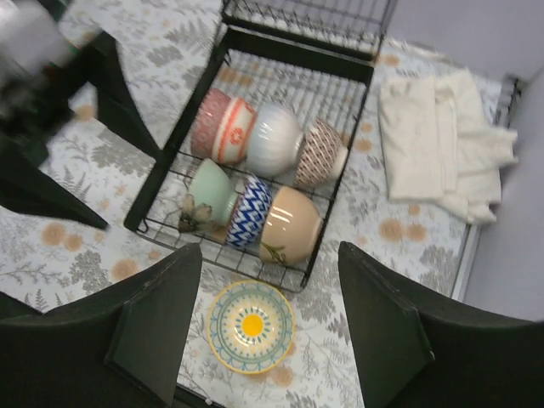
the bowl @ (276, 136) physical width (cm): 7.3
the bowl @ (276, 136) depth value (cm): 47.8
